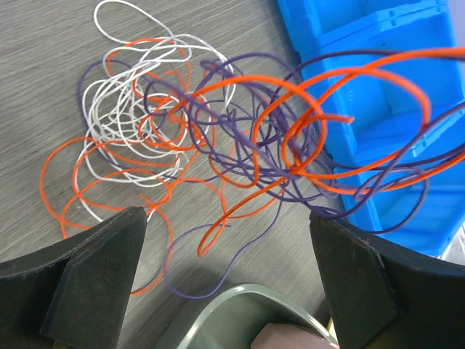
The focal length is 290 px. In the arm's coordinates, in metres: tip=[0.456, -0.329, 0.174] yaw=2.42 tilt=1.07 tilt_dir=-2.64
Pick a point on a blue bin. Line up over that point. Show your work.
Blue bin: pixel (394, 123)
Going straight down, the gripper lands at: (146, 207)
Gap right in the image ≈ 0.377 m
Gap up in the image ≈ 0.128 m
Image right, in the arm's axes = (cos(yaw), sin(yaw)) = (cos(2.42), sin(2.42)) = (-0.751, 0.661)
Image up, in the arm's axes = (-sin(yaw), cos(yaw)) = (-0.661, -0.751)
Move = gap right × image right + gap up × image up = 0.377 × (-0.751, 0.661) + 0.128 × (-0.661, -0.751) = (-0.368, 0.153) m
Target = tip + move = (0.456, -0.329) + (-0.368, 0.153) = (0.088, -0.176) m
Length of the move = √((-0.368)² + 0.153²) = 0.399 m
Lined up before moving (within 0.02 m)? 0.399 ≥ 0.02, so no
